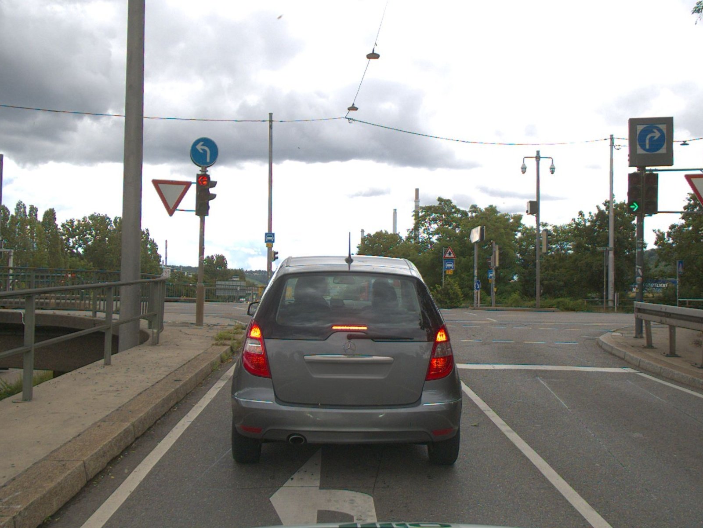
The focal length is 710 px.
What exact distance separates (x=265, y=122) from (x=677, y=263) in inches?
1068

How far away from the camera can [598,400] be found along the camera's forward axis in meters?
8.30

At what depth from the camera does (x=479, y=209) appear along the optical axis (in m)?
61.4

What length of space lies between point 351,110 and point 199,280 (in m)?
12.5

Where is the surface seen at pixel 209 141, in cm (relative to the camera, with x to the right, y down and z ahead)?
(-306, -250, 1529)

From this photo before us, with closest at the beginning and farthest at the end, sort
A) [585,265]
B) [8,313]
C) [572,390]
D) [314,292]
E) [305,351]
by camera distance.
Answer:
[305,351] → [314,292] → [572,390] → [8,313] → [585,265]

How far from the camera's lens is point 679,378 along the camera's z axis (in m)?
10.2

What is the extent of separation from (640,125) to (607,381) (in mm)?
7662

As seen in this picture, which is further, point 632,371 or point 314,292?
point 632,371

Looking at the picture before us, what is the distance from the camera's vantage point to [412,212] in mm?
77041

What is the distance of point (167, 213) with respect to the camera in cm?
1464

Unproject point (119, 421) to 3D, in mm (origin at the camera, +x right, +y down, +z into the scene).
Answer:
(-1947, 1254, 5975)

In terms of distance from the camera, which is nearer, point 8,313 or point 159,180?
point 159,180

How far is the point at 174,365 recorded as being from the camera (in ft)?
30.5

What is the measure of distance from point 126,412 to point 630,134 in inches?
504

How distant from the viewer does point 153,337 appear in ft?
41.9

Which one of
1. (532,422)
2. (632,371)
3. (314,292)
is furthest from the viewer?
(632,371)

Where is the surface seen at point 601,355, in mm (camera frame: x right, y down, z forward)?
(4624, 1609, 13070)

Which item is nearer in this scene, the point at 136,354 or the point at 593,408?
the point at 593,408

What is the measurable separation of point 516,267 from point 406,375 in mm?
49998

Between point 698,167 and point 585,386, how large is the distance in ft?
28.0

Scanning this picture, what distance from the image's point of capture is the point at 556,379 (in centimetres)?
991

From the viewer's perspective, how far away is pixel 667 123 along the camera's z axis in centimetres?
1527
